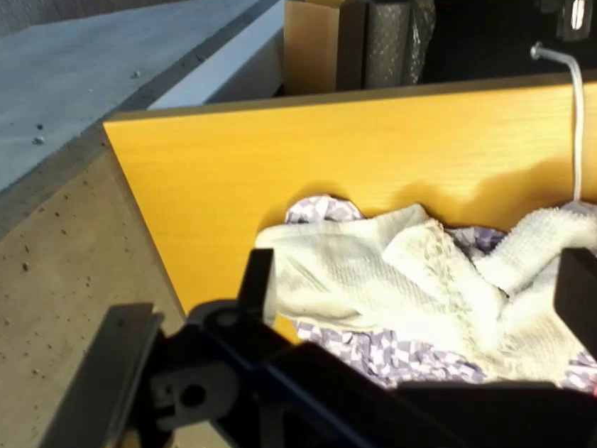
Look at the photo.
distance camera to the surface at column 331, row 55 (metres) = 0.816
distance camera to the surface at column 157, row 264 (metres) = 0.681
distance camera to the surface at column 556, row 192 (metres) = 0.467
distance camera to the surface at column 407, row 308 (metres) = 0.500
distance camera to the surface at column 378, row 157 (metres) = 0.504
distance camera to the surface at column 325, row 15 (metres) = 0.786
